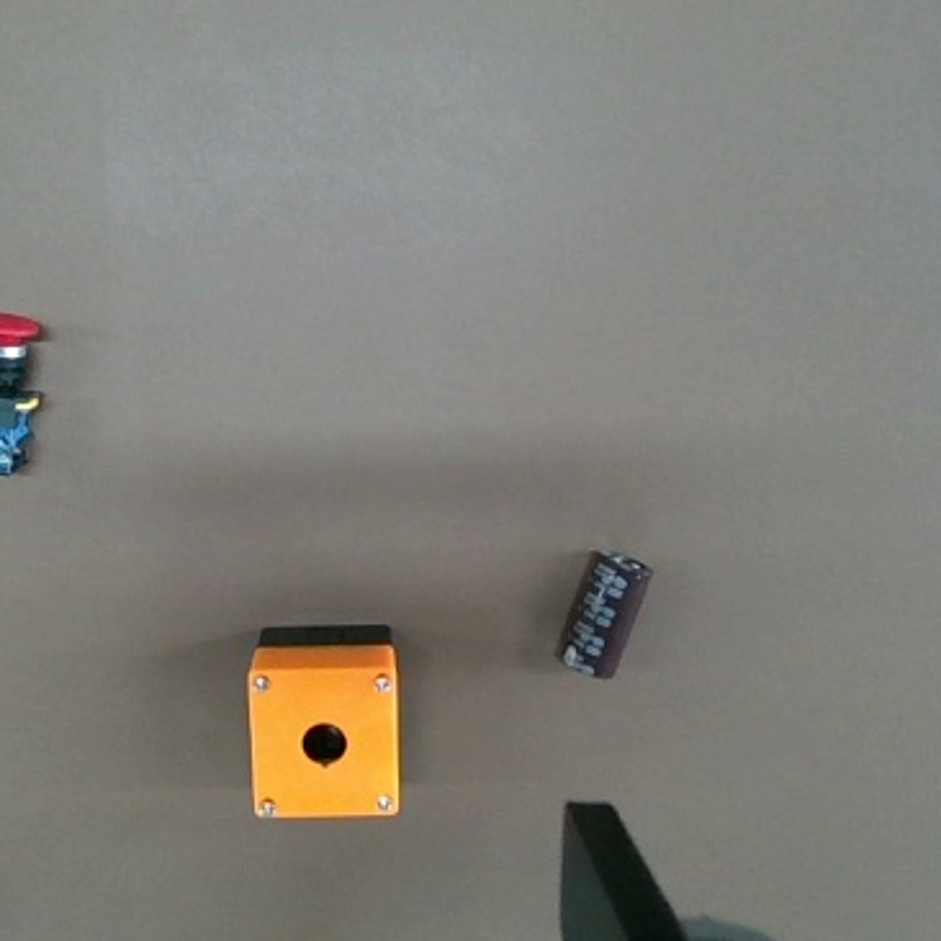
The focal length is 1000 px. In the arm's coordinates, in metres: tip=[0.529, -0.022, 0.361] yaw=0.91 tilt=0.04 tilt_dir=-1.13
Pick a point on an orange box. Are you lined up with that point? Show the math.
Orange box: pixel (320, 680)
Where the gripper would land: (331, 472)
Offset right in the image ≈ -0.006 m
Offset up in the image ≈ -0.093 m
Image right, in the arm's axes = (cos(yaw), sin(yaw)) = (cos(0.91), sin(0.91)) = (0.614, 0.790)
Image up, in the arm's axes = (-sin(yaw), cos(yaw)) = (-0.790, 0.614)
Move = offset right × image right + offset up × image up = -0.006 × (0.614, 0.790) + (-0.093) × (-0.790, 0.614) = (0.070, -0.062) m
Target = tip + move = (0.529, -0.022) + (0.070, -0.062) = (0.599, -0.084) m
Distance to move = √(0.070² + (-0.062)²) = 0.094 m
Lined up (within 0.02 m)? 0.094 ≥ 0.02, so no
